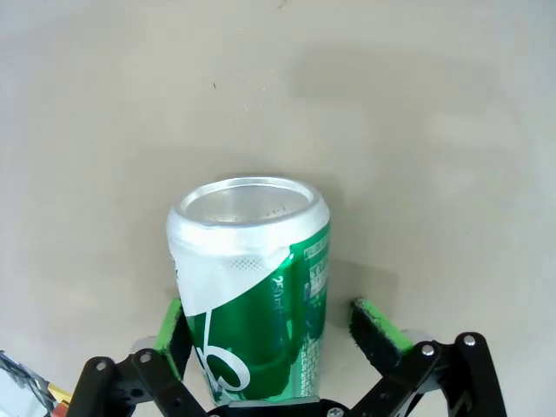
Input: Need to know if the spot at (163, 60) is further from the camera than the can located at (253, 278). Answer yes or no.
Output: Yes
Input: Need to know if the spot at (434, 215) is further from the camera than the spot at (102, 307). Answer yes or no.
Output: No
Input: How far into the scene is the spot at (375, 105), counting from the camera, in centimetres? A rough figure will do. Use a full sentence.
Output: The spot at (375, 105) appears at a camera distance of 10 centimeters.
